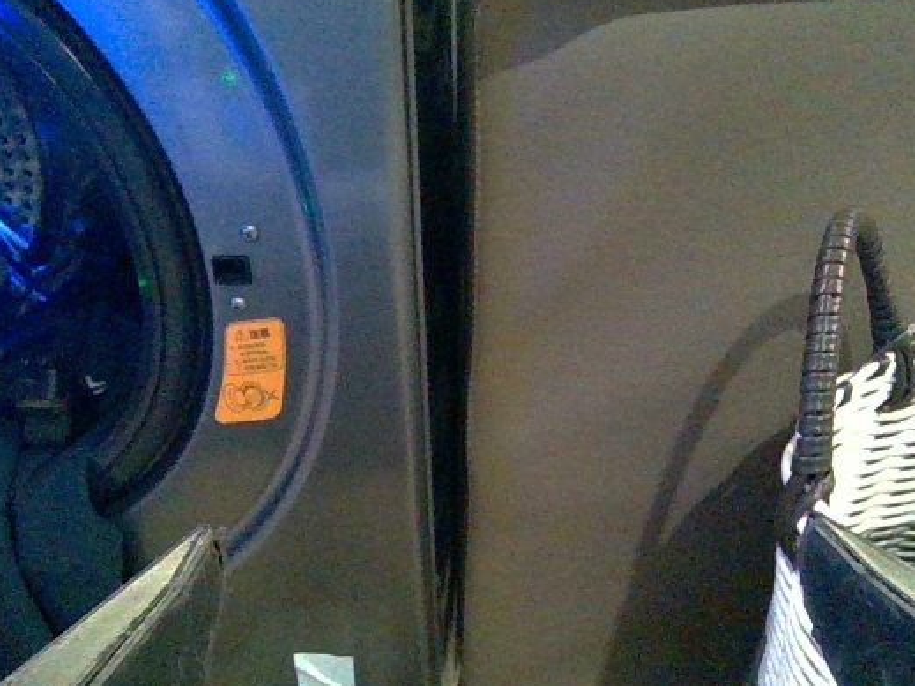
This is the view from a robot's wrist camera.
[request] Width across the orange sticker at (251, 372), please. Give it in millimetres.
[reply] Close to 32 millimetres.
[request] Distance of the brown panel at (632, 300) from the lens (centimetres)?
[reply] Its depth is about 31.5 centimetres.
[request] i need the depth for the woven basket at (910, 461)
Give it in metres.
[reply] I'd say 0.322 metres.
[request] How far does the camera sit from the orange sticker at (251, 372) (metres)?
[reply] I'd estimate 0.338 metres.
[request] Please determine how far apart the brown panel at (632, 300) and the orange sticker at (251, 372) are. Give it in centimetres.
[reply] 18.1 centimetres
